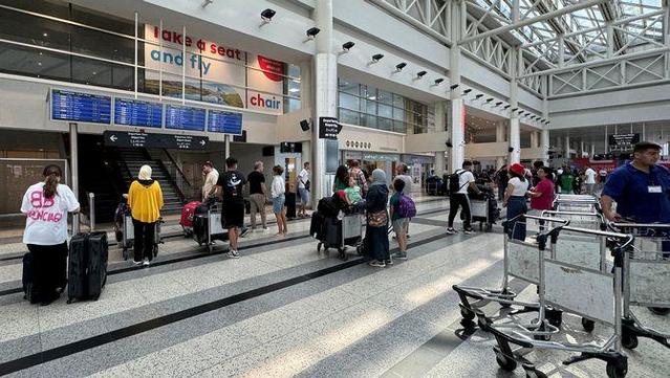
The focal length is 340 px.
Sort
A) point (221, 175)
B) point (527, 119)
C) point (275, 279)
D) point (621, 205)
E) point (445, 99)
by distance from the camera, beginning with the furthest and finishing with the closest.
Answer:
1. point (527, 119)
2. point (445, 99)
3. point (221, 175)
4. point (275, 279)
5. point (621, 205)

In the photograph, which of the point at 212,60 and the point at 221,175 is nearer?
the point at 221,175

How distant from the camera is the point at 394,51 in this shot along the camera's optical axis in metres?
14.1

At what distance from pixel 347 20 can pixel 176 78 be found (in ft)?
20.6

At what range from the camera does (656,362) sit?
7.90 feet

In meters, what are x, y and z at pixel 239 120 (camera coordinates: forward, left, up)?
(10.25, 2.85, 2.04)

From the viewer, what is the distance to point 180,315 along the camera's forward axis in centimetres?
327

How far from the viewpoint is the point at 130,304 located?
3561 millimetres

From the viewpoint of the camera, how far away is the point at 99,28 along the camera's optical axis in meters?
11.0

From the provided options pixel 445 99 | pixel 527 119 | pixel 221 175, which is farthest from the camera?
pixel 527 119

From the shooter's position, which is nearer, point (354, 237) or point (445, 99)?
point (354, 237)

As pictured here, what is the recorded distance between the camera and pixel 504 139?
23.6 meters

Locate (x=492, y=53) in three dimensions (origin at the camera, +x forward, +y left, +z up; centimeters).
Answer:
(2053, -941, 809)

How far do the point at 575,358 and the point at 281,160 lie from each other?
12.8m

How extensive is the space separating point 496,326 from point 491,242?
450 centimetres

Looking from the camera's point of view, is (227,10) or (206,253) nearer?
(206,253)

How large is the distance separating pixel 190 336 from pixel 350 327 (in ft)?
4.42

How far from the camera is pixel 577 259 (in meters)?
2.94

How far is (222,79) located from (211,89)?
670 millimetres

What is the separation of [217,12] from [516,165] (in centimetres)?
791

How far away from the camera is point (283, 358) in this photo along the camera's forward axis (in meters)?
2.49

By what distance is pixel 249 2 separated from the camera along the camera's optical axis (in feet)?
30.8

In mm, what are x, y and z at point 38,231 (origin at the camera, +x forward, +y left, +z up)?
(3490, 3018, -437)
